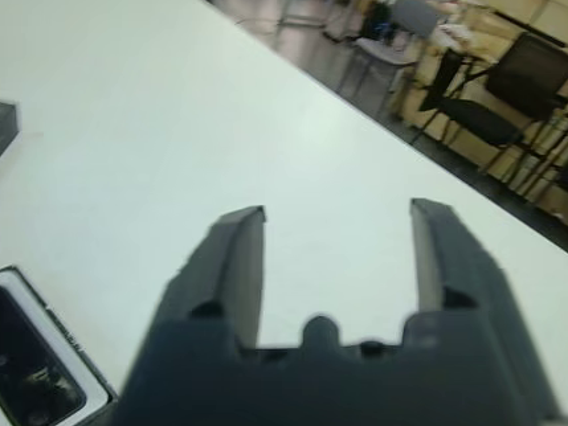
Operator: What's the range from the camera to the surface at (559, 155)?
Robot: 75.3 in
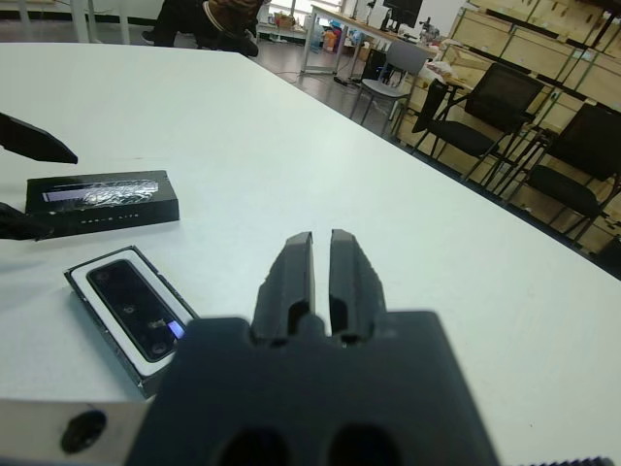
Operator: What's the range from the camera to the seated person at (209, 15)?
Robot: 78.2 in
